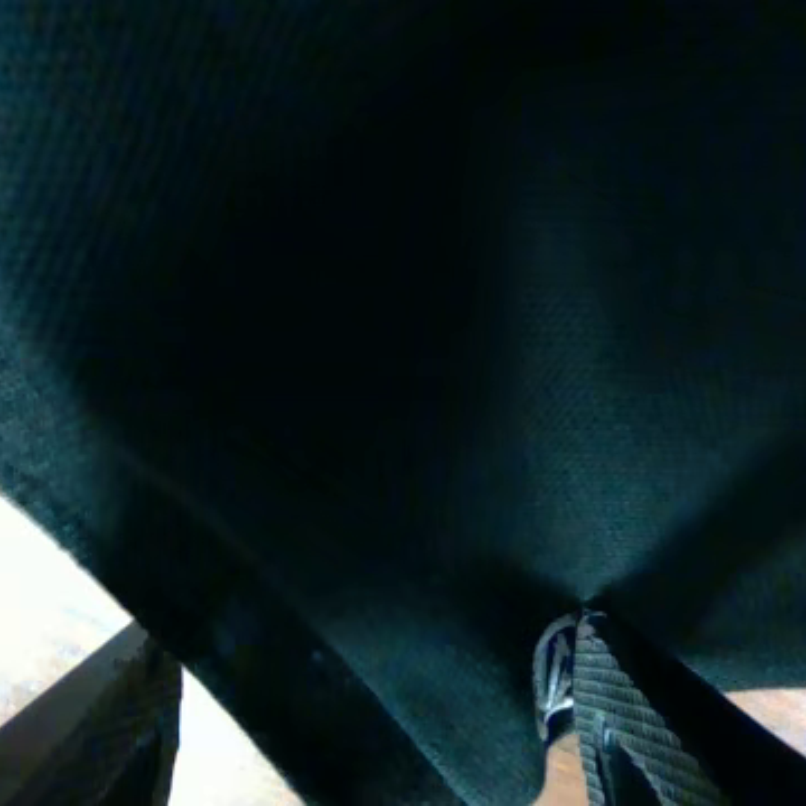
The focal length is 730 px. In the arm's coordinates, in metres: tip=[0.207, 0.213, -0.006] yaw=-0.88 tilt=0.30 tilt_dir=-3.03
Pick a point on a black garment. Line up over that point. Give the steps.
Black garment: pixel (460, 316)
Spot straight below the gripper: (379, 619)
Gap right in the picture ≈ 0.008 m
Gap up in the picture ≈ 0.047 m
Picture right, in the arm's axes = (cos(yaw), sin(yaw)) = (cos(-0.88), sin(-0.88)) = (0.637, -0.771)
Picture up, in the arm's axes = (-sin(yaw), cos(yaw)) = (0.771, 0.637)
Move = gap right × picture right + gap up × picture up = 0.008 × (0.637, -0.771) + 0.047 × (0.771, 0.637) = (0.041, 0.024) m
Goal = tip + move = (0.207, 0.213) + (0.041, 0.024) = (0.248, 0.237) m
Distance to move = √(0.041² + 0.024²) = 0.048 m
Lined up already (within 0.02 m)? 0.048 ≥ 0.02, so no
